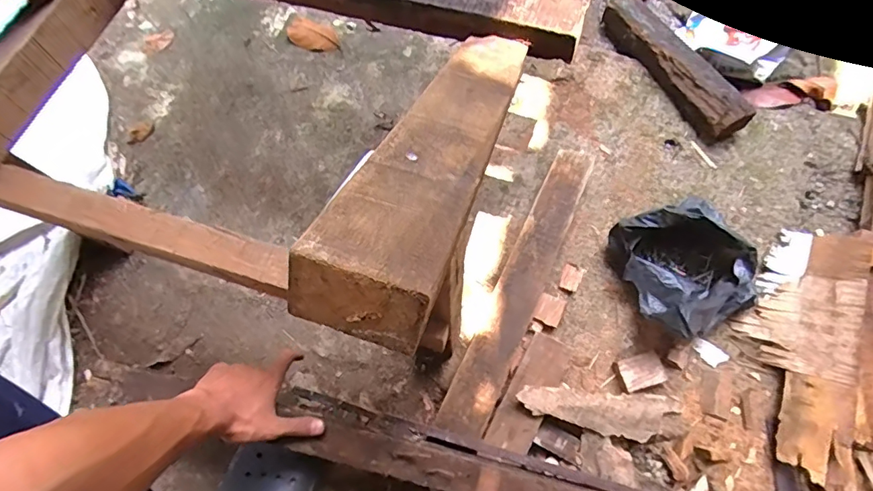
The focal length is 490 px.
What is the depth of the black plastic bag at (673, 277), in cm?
65.6
